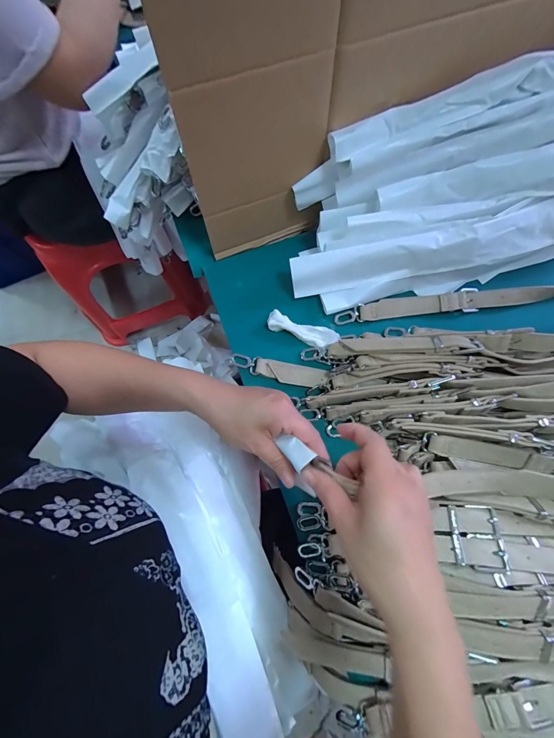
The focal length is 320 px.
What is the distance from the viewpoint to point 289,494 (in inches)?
15.11

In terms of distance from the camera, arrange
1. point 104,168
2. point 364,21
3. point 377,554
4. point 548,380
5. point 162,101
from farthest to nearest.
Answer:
point 104,168 > point 162,101 > point 548,380 > point 364,21 > point 377,554

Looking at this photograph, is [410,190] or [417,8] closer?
[417,8]

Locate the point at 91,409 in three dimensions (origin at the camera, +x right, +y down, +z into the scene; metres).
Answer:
(-0.207, 0.045, 0.354)

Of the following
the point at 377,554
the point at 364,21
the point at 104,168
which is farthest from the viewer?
the point at 104,168

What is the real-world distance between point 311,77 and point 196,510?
0.475m

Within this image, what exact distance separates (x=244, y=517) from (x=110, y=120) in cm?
59.0

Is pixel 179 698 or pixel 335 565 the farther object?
pixel 335 565

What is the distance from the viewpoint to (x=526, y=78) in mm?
337

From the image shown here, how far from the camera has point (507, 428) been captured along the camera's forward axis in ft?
1.193

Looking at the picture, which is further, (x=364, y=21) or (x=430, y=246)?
(x=430, y=246)

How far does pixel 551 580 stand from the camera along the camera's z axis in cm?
31.8

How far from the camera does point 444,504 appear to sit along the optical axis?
343 millimetres

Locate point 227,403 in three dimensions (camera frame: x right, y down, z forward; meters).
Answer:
(-0.046, 0.032, 0.293)

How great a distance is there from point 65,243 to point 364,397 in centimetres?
79.3

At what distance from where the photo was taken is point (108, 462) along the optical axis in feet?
1.299

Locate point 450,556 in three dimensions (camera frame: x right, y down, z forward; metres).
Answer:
(0.175, 0.190, 0.319)

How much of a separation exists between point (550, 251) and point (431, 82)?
1.013ft

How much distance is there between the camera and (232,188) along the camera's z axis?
1.262 ft

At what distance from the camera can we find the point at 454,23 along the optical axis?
1.040 ft

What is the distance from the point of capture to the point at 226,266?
46.9 centimetres

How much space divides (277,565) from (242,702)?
0.461 ft

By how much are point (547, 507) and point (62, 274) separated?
1.102 metres
